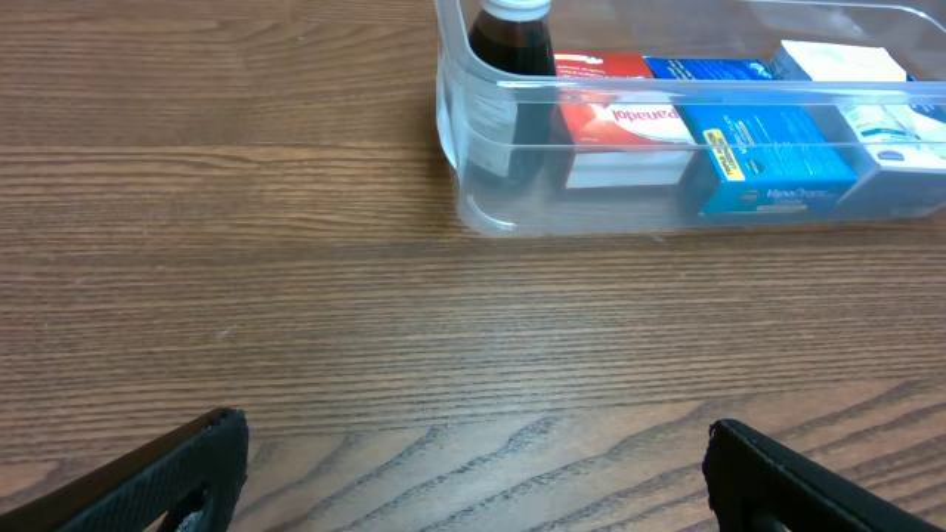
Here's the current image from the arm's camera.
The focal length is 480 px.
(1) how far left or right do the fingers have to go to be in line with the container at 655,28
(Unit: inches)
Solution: right: 4 inches
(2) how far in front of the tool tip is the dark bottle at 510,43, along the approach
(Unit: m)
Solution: 0.15 metres
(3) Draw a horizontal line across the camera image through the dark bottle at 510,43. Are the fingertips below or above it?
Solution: below
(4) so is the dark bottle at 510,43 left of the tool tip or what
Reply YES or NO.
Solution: NO
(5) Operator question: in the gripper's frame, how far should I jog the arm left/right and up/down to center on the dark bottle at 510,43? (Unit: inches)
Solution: right: 1 inch, up: 3 inches
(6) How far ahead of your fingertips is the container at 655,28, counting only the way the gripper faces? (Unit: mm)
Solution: 254 millimetres
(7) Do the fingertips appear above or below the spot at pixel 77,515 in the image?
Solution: above
